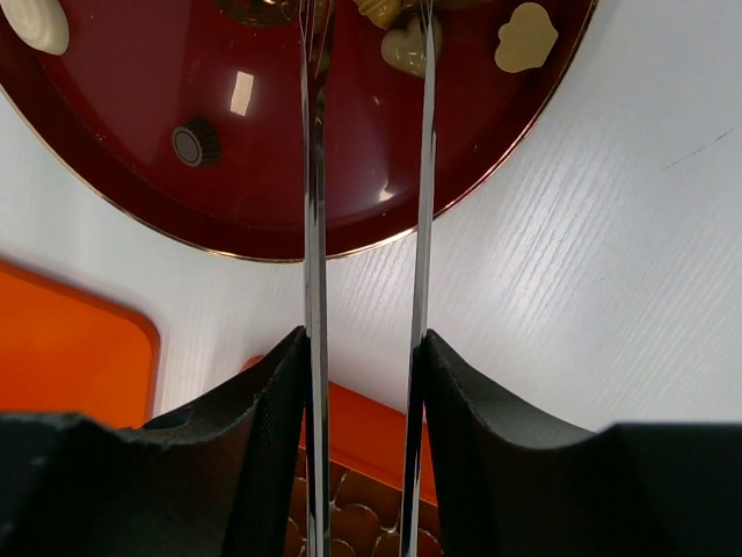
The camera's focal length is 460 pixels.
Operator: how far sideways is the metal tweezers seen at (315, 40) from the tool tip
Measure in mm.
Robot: 25 mm to the left
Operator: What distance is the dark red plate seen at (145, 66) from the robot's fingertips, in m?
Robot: approx. 0.195 m
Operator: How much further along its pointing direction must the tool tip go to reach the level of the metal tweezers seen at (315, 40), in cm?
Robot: approx. 14.4 cm
